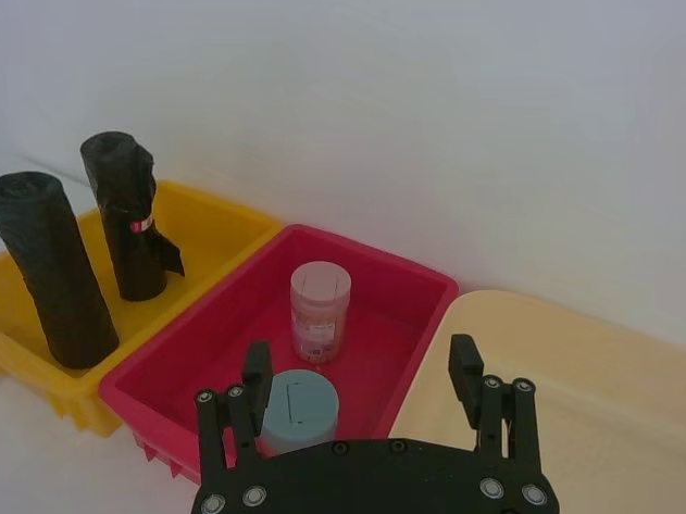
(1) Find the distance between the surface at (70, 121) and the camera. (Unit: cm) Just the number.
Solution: 54.4
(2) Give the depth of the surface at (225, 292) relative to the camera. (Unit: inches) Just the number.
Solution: 14.1
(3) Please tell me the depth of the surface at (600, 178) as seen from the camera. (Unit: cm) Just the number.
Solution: 30.3
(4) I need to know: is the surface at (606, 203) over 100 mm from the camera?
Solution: Yes.
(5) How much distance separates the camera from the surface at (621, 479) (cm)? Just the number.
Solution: 32.3
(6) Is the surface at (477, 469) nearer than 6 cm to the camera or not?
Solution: No.
